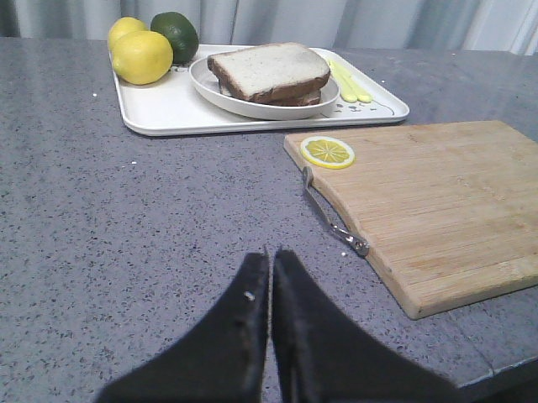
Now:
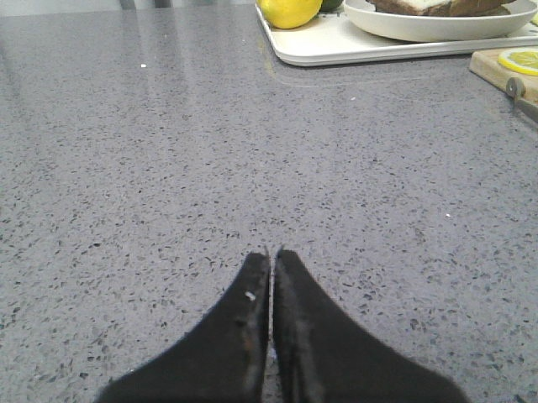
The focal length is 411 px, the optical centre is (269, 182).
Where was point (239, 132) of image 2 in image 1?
[82, 216]
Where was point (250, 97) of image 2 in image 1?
[96, 173]
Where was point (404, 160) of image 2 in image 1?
[217, 246]
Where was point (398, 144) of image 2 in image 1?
[215, 229]
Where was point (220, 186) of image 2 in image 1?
[59, 281]
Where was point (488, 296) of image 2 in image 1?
hidden
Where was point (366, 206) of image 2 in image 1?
[181, 294]
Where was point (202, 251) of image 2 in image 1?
[38, 352]
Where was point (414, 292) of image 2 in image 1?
hidden
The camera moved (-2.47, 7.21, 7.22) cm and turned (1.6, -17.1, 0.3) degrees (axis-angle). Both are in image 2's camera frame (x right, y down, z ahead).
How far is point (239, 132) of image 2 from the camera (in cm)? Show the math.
Match in image 1: (82, 216)
Lens distortion: small
Without the rotation = (82, 216) rotated by (-1.6, 17.1, -0.3) degrees = (216, 225)
Shift in y = 225 − 132 = 93 px
Pixels from centre = 225 − 182 = 43 px
Depth = (focal length × move down − pixels from centre × move ahead) / shift = (411 × 7.21 − 43 × 7.22) / 93 = (2963.31 − 310.46) / 93 = 2652.85 / 93 = 28.5 cm
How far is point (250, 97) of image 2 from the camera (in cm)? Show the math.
Match in image 1: (96, 173)
Lens distortion: small
Without the rotation = (96, 173) rotated by (-1.6, 17.1, -0.3) degrees = (228, 185)
Shift in y = 185 − 97 = 88 px
Pixels from centre = 185 − 182 = 3 px
Depth = (focal length × move down − pixels from centre × move ahead) / shift = (411 × 7.21 − 3 × 7.22) / 88 = (2963.31 − 21.66) / 88 = 2941.65 / 88 = 33.4 cm
